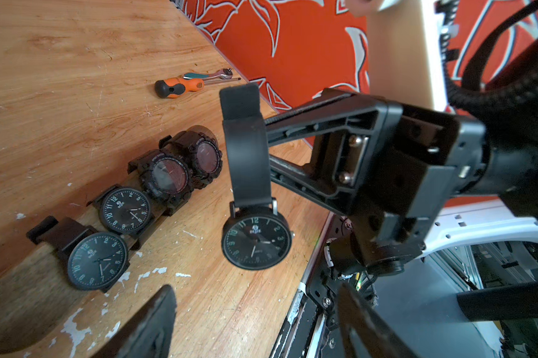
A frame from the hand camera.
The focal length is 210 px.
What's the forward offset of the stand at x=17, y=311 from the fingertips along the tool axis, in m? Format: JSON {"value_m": 0.02}
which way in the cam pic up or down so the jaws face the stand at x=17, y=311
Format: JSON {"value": "down"}
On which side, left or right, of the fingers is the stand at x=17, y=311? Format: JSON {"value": "left"}
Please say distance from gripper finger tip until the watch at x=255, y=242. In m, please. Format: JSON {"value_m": 0.03}
